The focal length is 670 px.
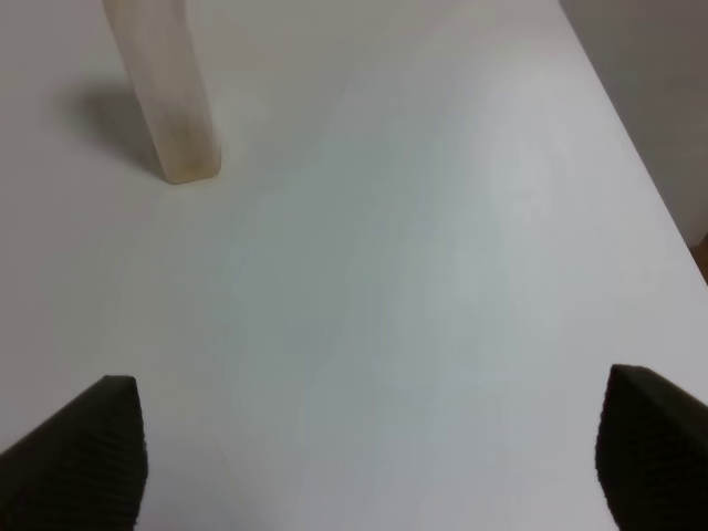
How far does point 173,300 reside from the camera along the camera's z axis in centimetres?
36.8

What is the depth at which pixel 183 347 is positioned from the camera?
1.147 ft

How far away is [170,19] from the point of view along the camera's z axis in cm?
34.7

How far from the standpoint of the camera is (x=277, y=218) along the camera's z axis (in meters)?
0.409

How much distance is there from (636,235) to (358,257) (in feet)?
0.565

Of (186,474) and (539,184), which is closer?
(186,474)

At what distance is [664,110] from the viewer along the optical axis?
33.47 inches

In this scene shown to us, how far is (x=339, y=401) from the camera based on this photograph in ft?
1.108

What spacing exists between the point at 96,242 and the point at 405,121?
22.0 centimetres

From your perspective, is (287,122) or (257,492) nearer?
(257,492)

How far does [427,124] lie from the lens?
18.61 inches

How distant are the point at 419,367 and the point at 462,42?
0.301 m

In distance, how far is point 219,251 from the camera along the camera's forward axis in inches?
15.36

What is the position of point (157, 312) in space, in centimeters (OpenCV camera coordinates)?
(-10.6, 2.5, 36.2)

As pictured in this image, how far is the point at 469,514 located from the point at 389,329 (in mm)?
104

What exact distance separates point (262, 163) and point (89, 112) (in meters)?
0.125

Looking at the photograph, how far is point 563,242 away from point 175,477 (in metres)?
0.256

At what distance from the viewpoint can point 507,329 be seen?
0.371 m

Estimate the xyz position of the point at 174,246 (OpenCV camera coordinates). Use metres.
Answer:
(-0.105, -0.012, 0.391)

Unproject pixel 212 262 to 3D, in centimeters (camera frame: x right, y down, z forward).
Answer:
(-8.2, -0.2, 38.5)
